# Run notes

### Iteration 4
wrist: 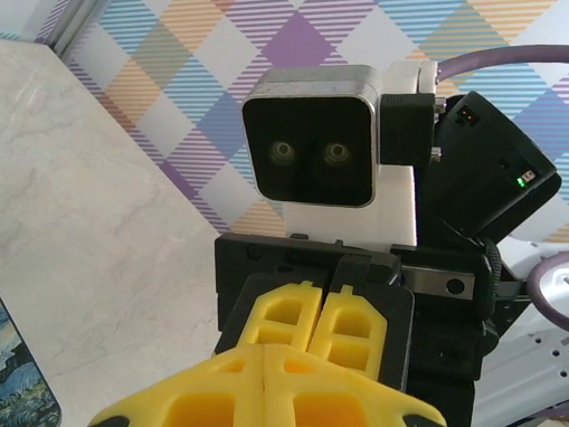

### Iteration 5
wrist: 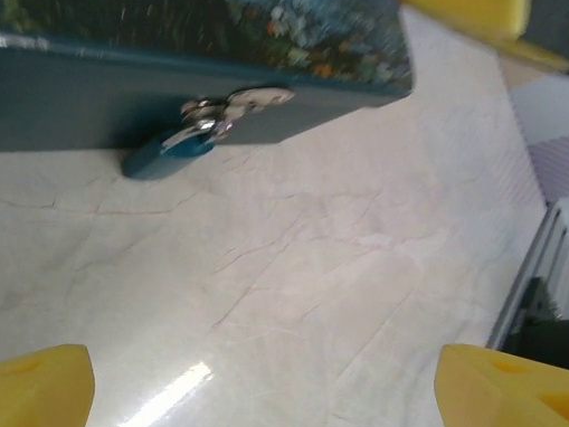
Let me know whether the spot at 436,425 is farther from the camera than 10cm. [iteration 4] no
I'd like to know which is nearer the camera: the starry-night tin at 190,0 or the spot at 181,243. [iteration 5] When the starry-night tin at 190,0 and the spot at 181,243 are compared by distance to the camera, the closer is the starry-night tin at 190,0.
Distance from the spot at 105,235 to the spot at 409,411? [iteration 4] The estimated distance from the spot at 105,235 to the spot at 409,411 is 53.3cm.
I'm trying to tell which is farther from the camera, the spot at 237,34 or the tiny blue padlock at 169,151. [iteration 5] Of the spot at 237,34 and the tiny blue padlock at 169,151, the more distant from the viewpoint is the tiny blue padlock at 169,151.
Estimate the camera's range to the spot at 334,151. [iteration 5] The distance from the camera to the spot at 334,151 comes out to 26.4cm.
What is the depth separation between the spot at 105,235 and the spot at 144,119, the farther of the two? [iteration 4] From the viewpoint, the spot at 144,119 is farther than the spot at 105,235 by approximately 27.1cm.
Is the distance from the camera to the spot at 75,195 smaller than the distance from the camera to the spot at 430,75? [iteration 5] yes
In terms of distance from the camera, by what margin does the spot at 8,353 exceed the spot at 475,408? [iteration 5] The camera's distance to the spot at 8,353 is greater than its distance to the spot at 475,408 by 4.1cm.
